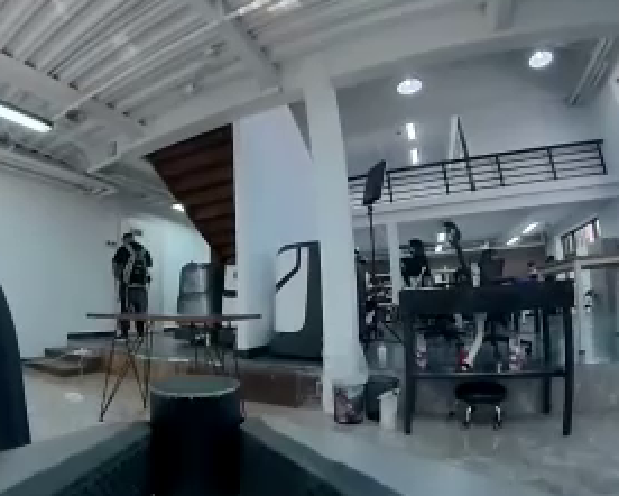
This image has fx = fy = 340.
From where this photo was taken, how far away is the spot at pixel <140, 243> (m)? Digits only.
3.87

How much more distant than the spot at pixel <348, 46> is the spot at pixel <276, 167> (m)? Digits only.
1.12

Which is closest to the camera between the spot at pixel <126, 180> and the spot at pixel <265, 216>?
spot at pixel <265, 216>

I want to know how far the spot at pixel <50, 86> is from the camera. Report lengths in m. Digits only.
2.25

